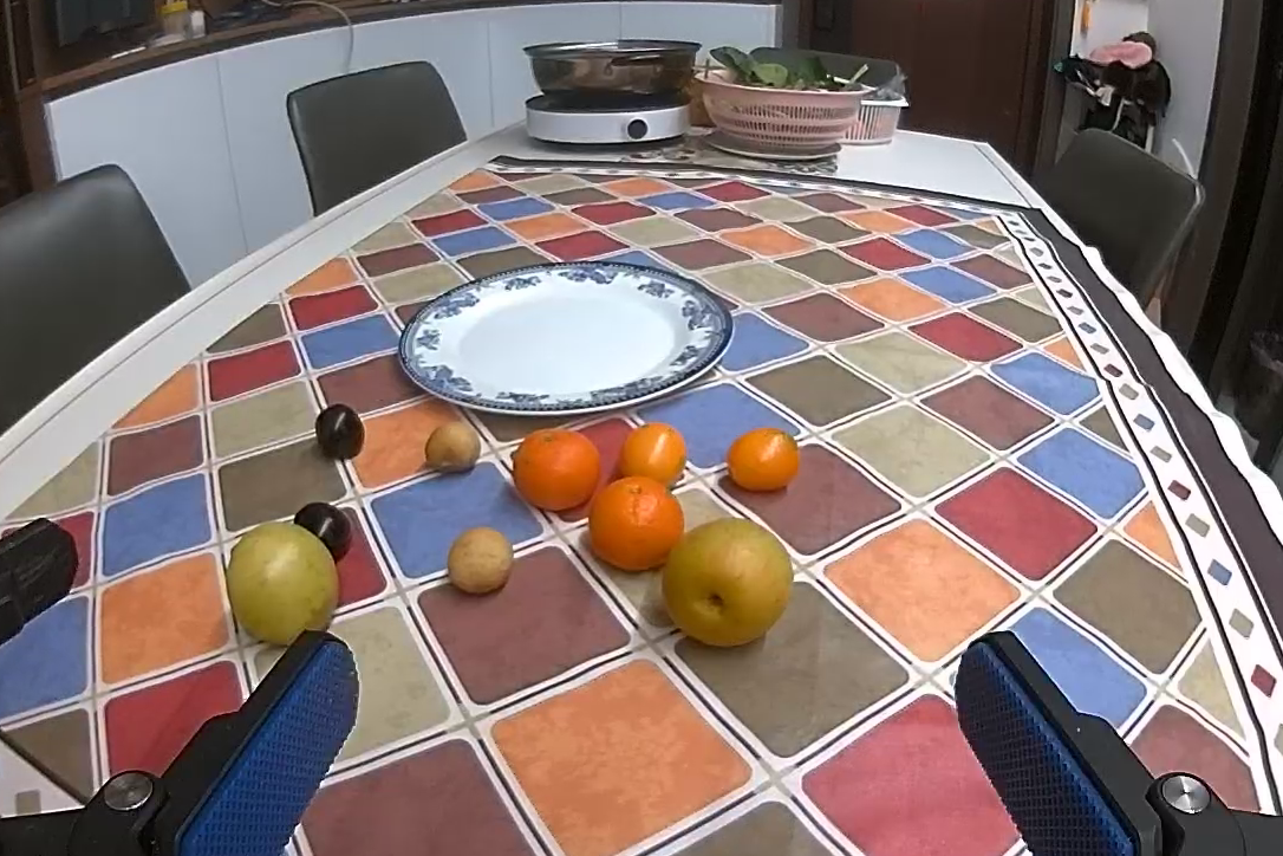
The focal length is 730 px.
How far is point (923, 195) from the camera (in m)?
0.834
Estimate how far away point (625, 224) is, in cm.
69.6
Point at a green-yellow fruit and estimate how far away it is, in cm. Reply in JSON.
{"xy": [281, 578], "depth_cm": 24.9}
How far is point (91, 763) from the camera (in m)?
0.199
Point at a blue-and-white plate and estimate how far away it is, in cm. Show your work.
Location: (564, 338)
Opposite edges: (399, 348), (730, 329)
Size in the image = sqrt((730 - 399)**2 + (348 - 329)**2) = 332 px
True size ~ 21.7 cm
Depth = focal length * true size / size in the image = 730 * 21.7 / 332 = 47.7 cm
